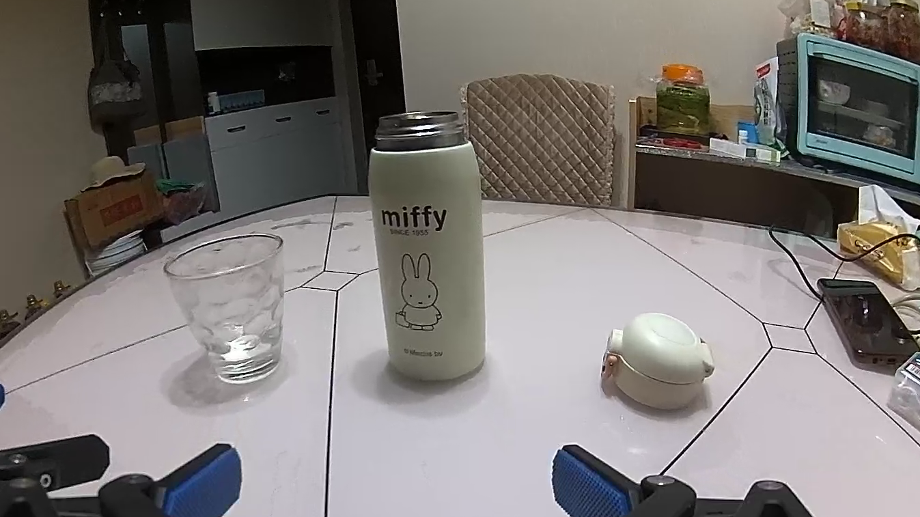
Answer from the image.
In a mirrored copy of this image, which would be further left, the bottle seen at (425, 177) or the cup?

the bottle

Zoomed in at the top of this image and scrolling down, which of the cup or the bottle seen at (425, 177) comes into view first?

the bottle

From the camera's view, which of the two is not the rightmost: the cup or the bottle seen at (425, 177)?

the cup

